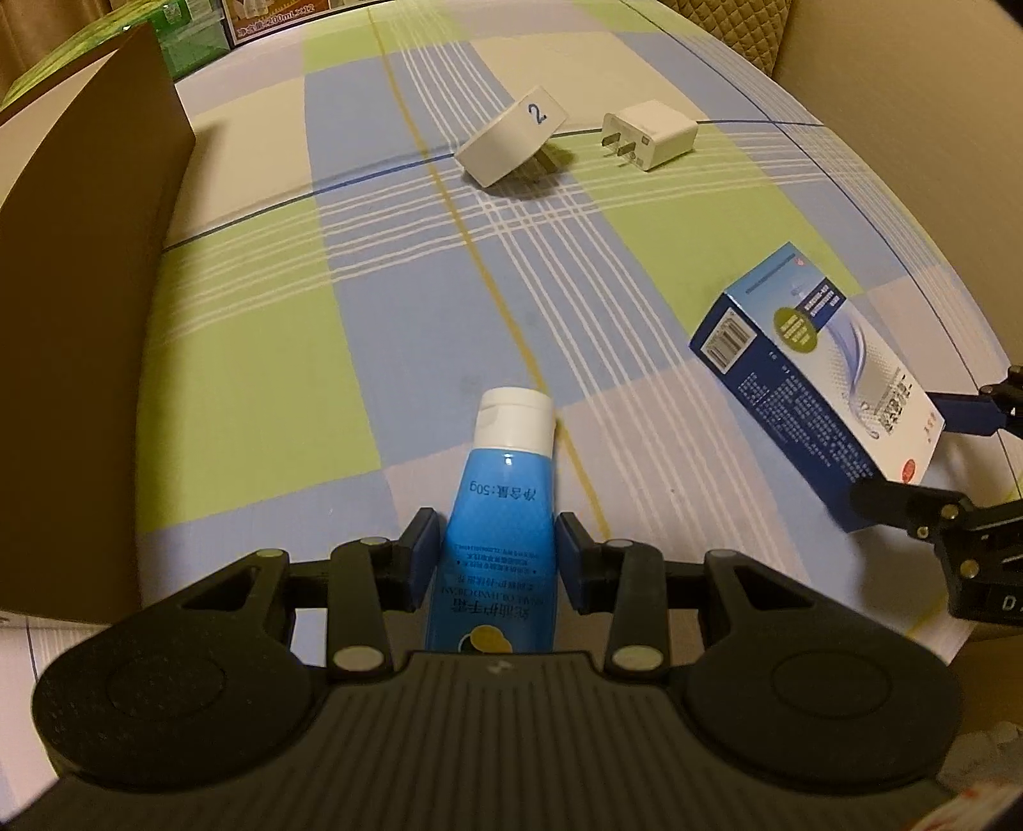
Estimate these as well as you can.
With y pointing up, when moving the mouse from the white charger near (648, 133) to the white cap near (513, 419), is the vertical offset positive or negative? Negative
Using a camera frame where z increases straight out from the lens, is the z value of the white cap near (513, 419) smaller than that of the white charger? Yes
If I add a logo on one half, which half keeps it off the box near (793, 350), left or right? Left
To drag a selection box from the center of the white charger to the center of the white cap near (513, 419) in top-origin pixel coordinates, would the y displacement be negative or positive? Positive
If I flick the box near (793, 350) sideways toward whichever left-or-right border of the image is farthest, does it go left or right? Left
